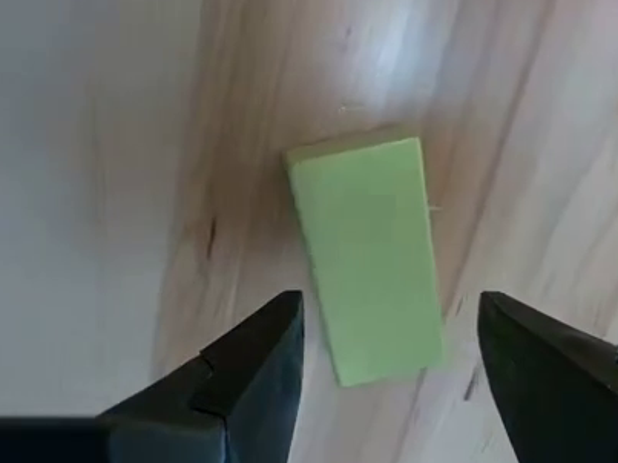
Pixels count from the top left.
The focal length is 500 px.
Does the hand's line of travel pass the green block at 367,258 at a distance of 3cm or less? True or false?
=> True.
